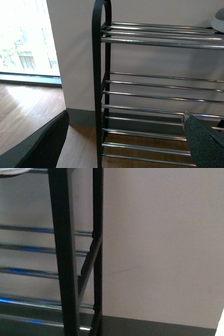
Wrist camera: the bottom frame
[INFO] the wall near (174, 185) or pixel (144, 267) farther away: pixel (144, 267)
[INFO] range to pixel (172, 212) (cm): 45.1
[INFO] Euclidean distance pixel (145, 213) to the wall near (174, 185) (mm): 59
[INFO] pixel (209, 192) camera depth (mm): 431
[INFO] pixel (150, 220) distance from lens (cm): 46.0
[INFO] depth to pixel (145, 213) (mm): 454
